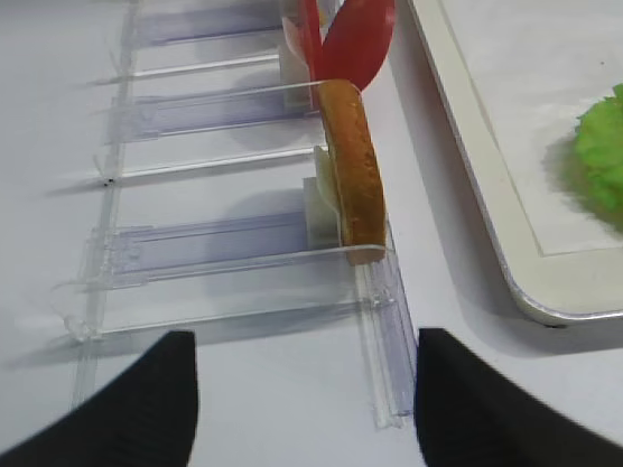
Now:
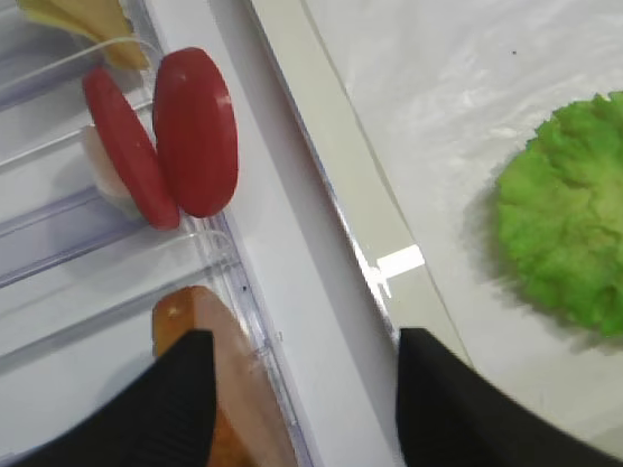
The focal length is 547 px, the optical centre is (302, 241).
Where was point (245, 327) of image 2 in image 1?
hidden
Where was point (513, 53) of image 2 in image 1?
[602, 63]
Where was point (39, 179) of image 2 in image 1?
[225, 80]
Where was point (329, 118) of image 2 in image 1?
[450, 78]
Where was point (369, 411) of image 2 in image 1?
[443, 260]
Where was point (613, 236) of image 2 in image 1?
out of view
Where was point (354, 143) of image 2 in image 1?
[466, 95]
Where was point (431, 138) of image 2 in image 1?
[528, 101]
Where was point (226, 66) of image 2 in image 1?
hidden
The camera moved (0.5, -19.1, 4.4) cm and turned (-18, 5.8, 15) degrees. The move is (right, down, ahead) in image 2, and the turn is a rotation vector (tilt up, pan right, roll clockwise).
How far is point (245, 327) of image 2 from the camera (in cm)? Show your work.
Match in image 1: hidden, so can't triangulate
Depth: about 28.6 cm
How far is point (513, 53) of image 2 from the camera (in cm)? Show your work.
Match in image 1: (602, 63)
Lens distortion: small
Without the rotation = (602, 63) rotated by (18, -5.8, -15) degrees = (496, -221)
Disparity in y = -221 - 53 = -274 px
Pixels from centre = -221 - 241 = -462 px
Depth = (focal length * move down - pixels from centre * move ahead) / disparity = (547 * (-19.1) - (-462) * 4.4) / (-274) = (-10447.7 - (-2032.8)) / (-274) = -8414.9 / (-274) = 30.7 cm
